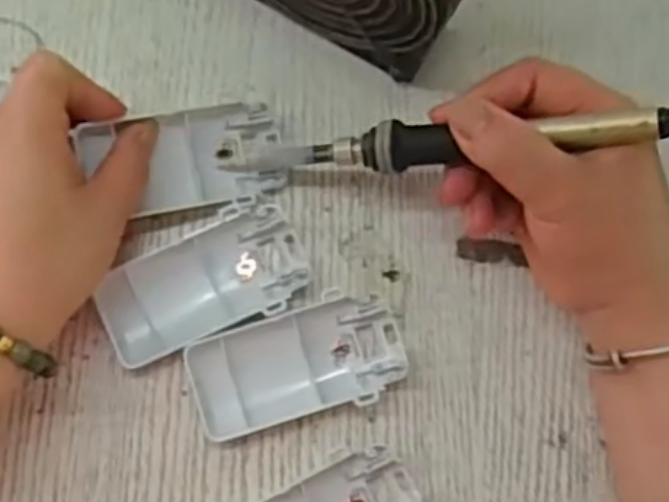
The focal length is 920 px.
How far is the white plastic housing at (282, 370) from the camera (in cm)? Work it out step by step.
Edge pixels: (192, 397), (402, 339)
Actual size ≈ 9.8 cm
Size in the image = sqrt((402 - 192)^2 + (397 - 339)^2) = 218 px
Distance = focal length * actual size / size in the image = 920 * 9.8 / 218 = 41.4 cm
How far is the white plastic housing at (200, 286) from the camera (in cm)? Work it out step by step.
Edge pixels: (102, 323), (295, 241)
Actual size ≈ 9.5 cm
Size in the image = sqrt((295 - 102)^2 + (323 - 241)^2) = 210 px
Distance = focal length * actual size / size in the image = 920 * 9.5 / 210 = 41.6 cm
